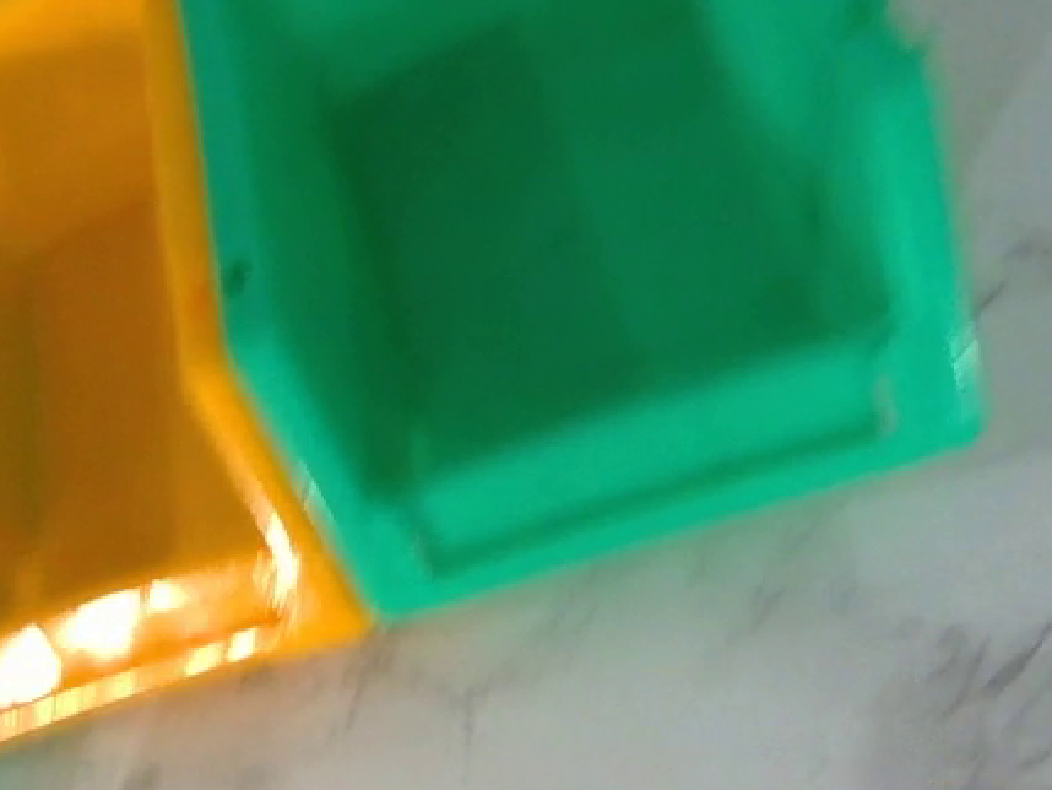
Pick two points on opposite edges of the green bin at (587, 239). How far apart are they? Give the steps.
Actual size ≈ 12.3 cm
Edge pixels: (217, 262), (936, 132)
Size in pixels = sqrt((936 - 217)^2 + (262 - 132)^2) = 731 px
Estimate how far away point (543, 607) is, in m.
0.221
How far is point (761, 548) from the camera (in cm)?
20.6
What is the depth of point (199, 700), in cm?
24.8
